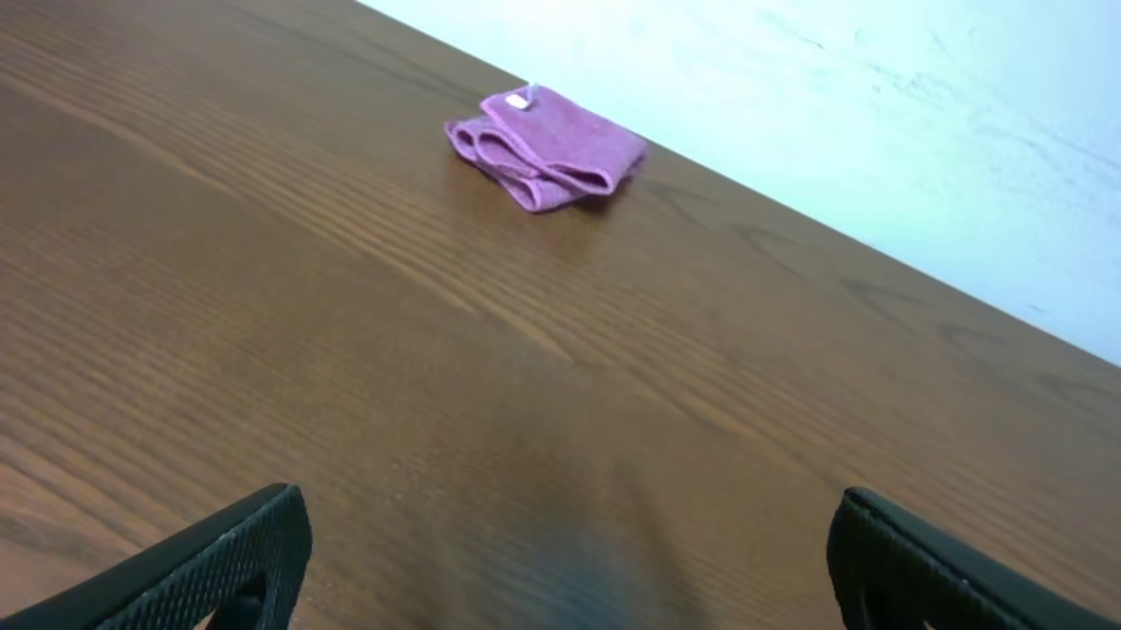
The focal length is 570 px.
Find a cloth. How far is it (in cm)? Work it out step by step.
Location: (557, 154)
Edge pixels: (477, 117), (615, 190)
Apparent span = sqrt((615 - 477)^2 + (190 - 117)^2) = 156 px
Physical span ≈ 12.0 cm
Depth = focal length * physical span / apparent span = 570 * 12.0 / 156 = 43.8 cm
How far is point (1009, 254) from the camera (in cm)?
56.3
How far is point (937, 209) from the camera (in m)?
0.560
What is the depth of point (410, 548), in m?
0.226
